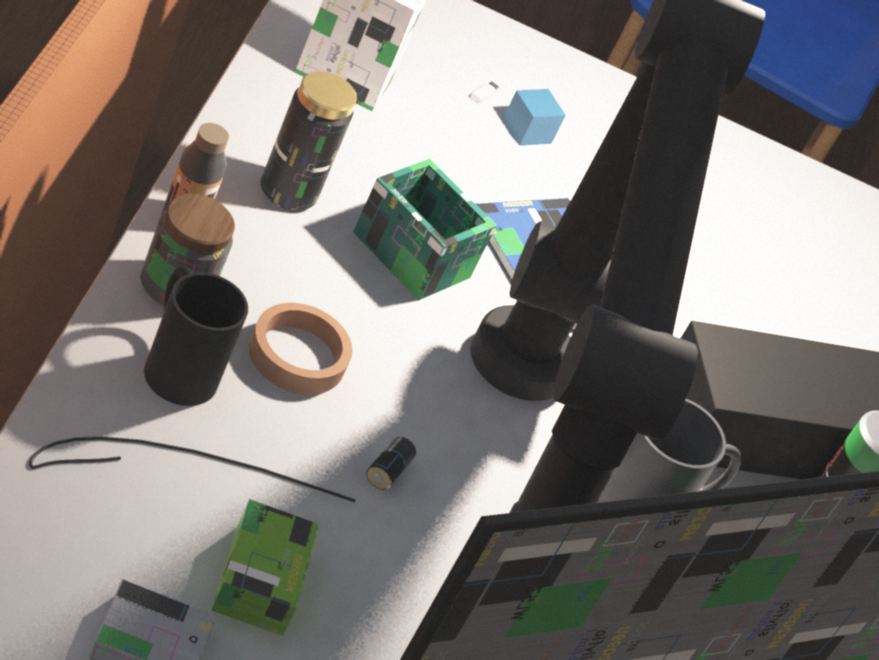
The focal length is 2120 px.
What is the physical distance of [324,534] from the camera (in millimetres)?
1876

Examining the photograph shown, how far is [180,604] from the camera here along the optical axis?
1738 mm

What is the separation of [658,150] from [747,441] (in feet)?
1.550

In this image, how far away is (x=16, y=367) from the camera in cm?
259.4

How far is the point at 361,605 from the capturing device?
6.021ft

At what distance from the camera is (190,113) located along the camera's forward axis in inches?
145.65

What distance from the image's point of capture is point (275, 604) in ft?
5.765

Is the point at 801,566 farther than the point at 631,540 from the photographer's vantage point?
Yes

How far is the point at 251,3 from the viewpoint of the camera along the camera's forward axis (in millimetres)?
3976

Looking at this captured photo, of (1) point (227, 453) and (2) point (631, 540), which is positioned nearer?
(2) point (631, 540)

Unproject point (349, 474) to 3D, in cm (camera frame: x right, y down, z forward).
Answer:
(-8.2, 13.2, 193.5)

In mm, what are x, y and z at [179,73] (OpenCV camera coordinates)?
(-461, -455, 3763)

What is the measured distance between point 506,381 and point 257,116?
16.41 inches

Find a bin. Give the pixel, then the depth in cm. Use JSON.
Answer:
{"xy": [424, 229], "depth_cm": 209.0}

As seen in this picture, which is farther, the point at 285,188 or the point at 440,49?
the point at 440,49

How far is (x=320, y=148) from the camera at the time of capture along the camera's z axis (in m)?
2.093

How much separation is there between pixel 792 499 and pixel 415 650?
275 mm

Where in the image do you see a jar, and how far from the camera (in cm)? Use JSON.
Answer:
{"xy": [187, 241], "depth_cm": 194.0}

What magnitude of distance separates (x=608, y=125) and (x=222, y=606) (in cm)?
90.5
